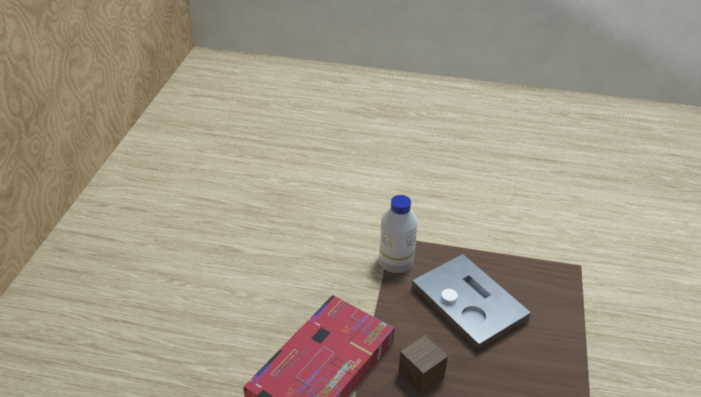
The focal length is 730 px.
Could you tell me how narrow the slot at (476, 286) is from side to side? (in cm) 1.4 cm
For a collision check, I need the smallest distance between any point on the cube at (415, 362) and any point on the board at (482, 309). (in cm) 6.4 cm
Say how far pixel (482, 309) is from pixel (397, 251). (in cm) 15.1 cm
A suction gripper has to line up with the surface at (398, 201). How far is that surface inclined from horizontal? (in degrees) 0°
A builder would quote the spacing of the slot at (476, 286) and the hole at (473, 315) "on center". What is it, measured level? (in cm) 5.6 cm
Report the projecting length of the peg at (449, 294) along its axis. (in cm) 0.9 cm
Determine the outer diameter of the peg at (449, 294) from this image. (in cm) 2.3 cm
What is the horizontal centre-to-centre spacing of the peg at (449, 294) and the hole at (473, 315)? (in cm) 4.4 cm
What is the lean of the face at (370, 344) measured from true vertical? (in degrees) 90°
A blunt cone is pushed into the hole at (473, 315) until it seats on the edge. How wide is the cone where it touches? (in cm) 3.5 cm
